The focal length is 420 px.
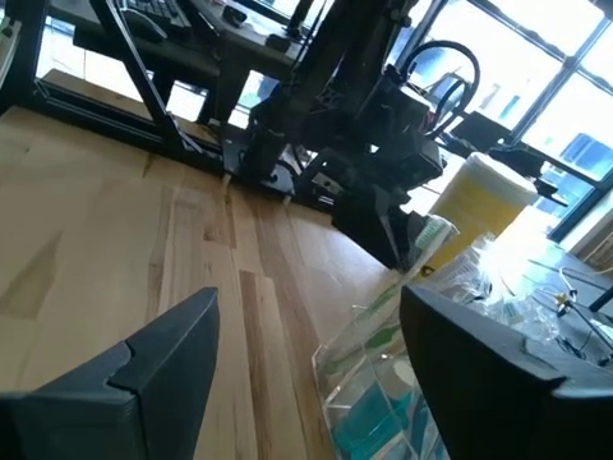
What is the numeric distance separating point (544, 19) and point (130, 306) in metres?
4.204

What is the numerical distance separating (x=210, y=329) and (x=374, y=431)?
0.287 metres

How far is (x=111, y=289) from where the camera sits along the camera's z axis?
1.191ft

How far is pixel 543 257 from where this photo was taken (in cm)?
401.2

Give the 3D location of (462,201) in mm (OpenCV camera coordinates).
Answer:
(221, -41, 604)

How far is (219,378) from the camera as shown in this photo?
1.128 ft

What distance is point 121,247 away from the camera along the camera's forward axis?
411mm

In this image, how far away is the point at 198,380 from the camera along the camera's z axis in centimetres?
8.4

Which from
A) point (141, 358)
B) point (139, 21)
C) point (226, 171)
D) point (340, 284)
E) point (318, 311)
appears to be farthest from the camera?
point (139, 21)

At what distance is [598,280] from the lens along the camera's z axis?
4107mm

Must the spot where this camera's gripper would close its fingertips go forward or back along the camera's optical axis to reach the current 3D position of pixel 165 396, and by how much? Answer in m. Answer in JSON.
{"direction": "back", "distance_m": 0.044}

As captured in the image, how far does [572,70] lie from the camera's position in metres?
3.719

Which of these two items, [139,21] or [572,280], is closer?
[139,21]

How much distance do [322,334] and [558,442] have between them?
1.360 ft

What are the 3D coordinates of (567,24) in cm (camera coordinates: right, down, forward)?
(215.1, -169.8, 354.8)

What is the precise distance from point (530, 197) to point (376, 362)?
38.3cm

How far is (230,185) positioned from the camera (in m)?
0.637

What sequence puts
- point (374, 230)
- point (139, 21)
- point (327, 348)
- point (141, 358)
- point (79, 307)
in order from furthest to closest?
1. point (139, 21)
2. point (327, 348)
3. point (374, 230)
4. point (79, 307)
5. point (141, 358)

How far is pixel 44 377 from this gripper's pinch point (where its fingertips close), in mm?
257

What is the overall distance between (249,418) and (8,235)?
0.872ft

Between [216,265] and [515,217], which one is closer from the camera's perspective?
[216,265]

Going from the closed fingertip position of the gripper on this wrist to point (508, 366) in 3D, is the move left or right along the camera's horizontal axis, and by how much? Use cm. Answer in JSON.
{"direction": "right", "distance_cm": 2.9}

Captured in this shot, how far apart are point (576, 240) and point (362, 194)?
4923 mm

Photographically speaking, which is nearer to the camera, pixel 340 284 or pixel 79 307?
pixel 79 307

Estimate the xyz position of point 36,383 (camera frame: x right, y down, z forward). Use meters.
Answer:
(-0.182, 0.103, 0.264)

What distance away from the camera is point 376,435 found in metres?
0.330

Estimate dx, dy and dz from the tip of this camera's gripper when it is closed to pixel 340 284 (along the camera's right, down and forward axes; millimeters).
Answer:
(42, 55, 454)
